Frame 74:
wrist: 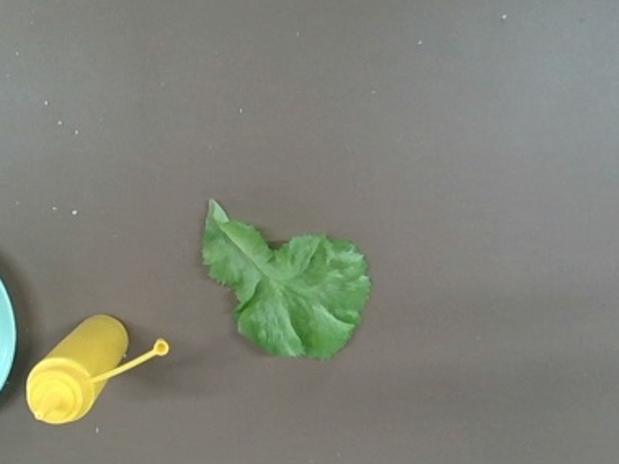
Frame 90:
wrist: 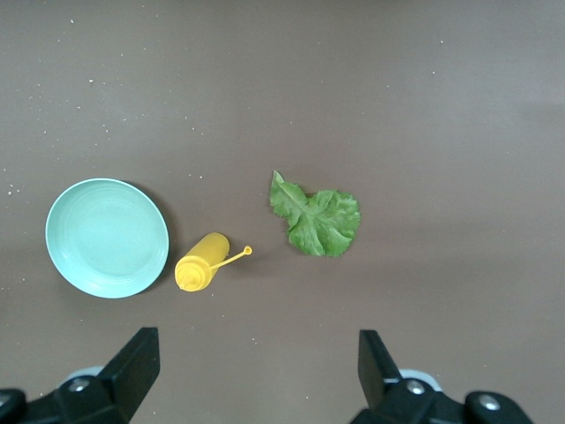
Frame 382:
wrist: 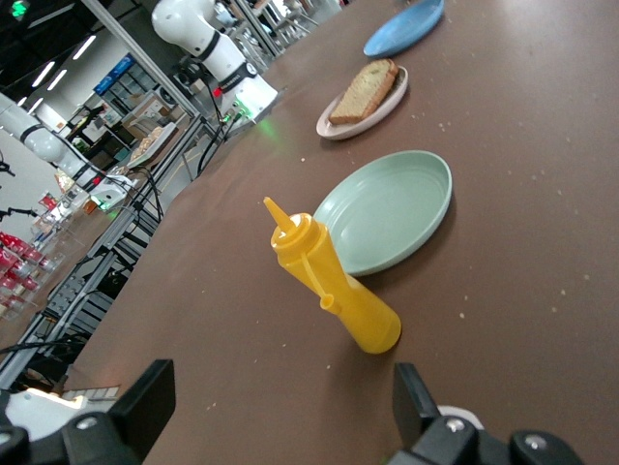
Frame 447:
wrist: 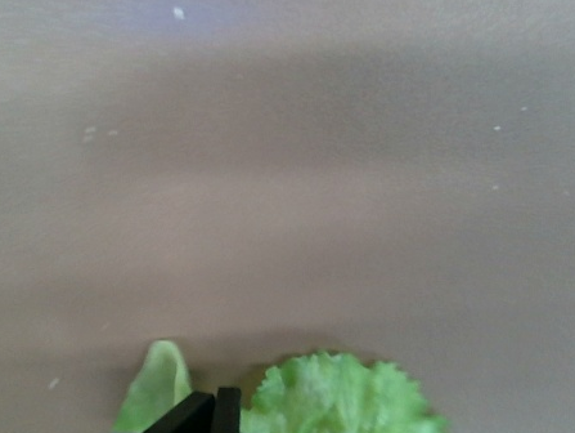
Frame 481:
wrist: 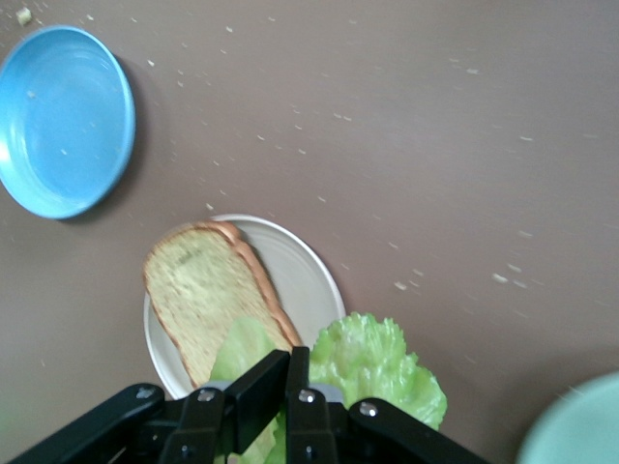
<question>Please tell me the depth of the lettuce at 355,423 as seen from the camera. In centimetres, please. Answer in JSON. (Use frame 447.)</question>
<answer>{"estimate_cm": 16.6}</answer>
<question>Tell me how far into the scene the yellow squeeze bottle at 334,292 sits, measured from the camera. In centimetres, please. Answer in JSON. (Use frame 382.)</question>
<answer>{"estimate_cm": 29.4}</answer>
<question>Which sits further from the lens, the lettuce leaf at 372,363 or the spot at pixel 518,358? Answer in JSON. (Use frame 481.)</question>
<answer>{"estimate": "spot at pixel 518,358"}</answer>
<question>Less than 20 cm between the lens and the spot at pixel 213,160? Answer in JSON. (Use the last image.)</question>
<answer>{"estimate": false}</answer>
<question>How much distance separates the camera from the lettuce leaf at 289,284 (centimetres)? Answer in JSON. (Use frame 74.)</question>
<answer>{"estimate_cm": 55.3}</answer>
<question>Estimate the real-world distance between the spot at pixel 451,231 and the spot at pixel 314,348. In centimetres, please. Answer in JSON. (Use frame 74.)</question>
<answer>{"estimate_cm": 15.9}</answer>
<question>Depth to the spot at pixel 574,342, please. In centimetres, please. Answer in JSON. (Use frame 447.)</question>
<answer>{"estimate_cm": 18.5}</answer>
